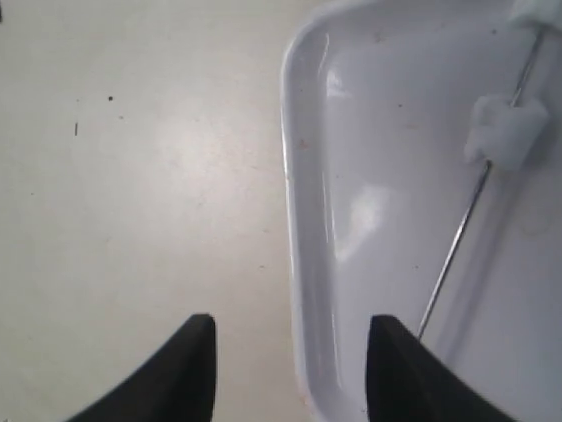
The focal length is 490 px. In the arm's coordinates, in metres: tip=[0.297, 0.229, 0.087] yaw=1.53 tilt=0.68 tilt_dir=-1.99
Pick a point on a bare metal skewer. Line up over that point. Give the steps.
Bare metal skewer: pixel (533, 55)
Spot straight below the gripper: (434, 279)
Error right in the picture ≈ 0.029 m
Error up in the picture ≈ 0.083 m
Picture right, in the arm's axes = (cos(yaw), sin(yaw)) = (cos(1.53), sin(1.53)) = (0.041, 0.999)
Picture up, in the arm's axes = (-sin(yaw), cos(yaw)) = (-0.999, 0.041)
Move = error right * picture right + error up * picture up = 0.029 * (0.041, 0.999) + 0.083 * (-0.999, 0.041) = (-0.082, 0.032) m
Goal = tip + move = (0.297, 0.229) + (-0.082, 0.032) = (0.215, 0.261) m
Length of the move = sqrt((-0.082)^2 + 0.032^2) = 0.088 m
Lined up before moving (within 0.02 m)? 0.088 >= 0.02, so no
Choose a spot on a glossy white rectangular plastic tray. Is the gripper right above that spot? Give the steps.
Glossy white rectangular plastic tray: pixel (384, 77)
Spot straight below the gripper: (434, 279)
Error right in the picture ≈ -0.027 m
Error up in the picture ≈ 0.080 m
Picture right, in the arm's axes = (cos(yaw), sin(yaw)) = (cos(1.53), sin(1.53)) = (0.041, 0.999)
Picture up, in the arm's axes = (-sin(yaw), cos(yaw)) = (-0.999, 0.041)
Move = error right * picture right + error up * picture up = -0.027 * (0.041, 0.999) + 0.080 * (-0.999, 0.041) = (-0.081, -0.024) m
Goal = tip + move = (0.297, 0.229) + (-0.081, -0.024) = (0.216, 0.205) m
Length of the move = sqrt((-0.081)^2 + (-0.024)^2) = 0.084 m
Lined up (within 0.02 m)? 0.084 >= 0.02, so no
